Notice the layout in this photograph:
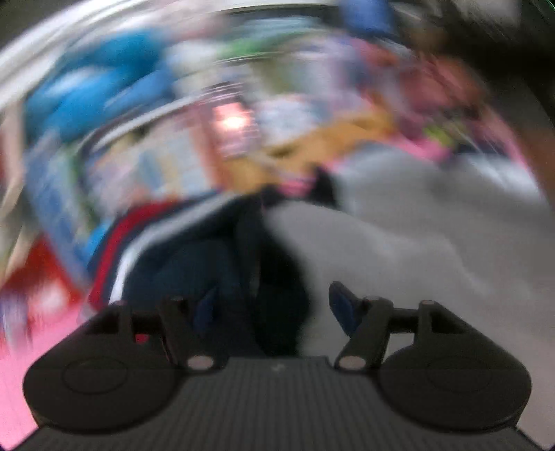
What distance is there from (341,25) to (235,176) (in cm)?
55.9

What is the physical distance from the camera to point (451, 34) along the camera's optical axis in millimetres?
451

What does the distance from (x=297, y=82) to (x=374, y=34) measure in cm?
31.5

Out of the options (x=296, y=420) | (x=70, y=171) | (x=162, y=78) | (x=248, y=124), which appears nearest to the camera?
(x=296, y=420)

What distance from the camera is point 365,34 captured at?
0.571 metres

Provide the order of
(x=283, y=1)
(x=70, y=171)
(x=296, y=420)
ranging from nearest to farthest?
(x=296, y=420) → (x=70, y=171) → (x=283, y=1)

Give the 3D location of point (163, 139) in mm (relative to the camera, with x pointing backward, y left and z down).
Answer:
(-438, 217, -161)

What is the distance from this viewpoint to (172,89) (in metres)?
0.429

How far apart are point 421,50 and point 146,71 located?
0.718 m

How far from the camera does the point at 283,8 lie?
602 millimetres

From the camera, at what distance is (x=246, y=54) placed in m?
0.518

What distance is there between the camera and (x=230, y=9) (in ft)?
1.752

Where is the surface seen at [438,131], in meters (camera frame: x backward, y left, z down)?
(-0.509, -0.384, -0.223)

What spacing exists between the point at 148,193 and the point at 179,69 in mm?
271

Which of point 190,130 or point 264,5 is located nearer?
point 190,130

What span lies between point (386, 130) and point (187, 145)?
1.633 ft

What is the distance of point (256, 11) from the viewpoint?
573mm

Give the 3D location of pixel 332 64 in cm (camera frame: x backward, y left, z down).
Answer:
(-54.2, -13.1, -39.3)

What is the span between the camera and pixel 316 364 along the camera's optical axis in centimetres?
6.0

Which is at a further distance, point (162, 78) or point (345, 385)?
point (162, 78)

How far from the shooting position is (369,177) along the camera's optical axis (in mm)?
300

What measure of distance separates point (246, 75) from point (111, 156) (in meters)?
0.334

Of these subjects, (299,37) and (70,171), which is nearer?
(70,171)
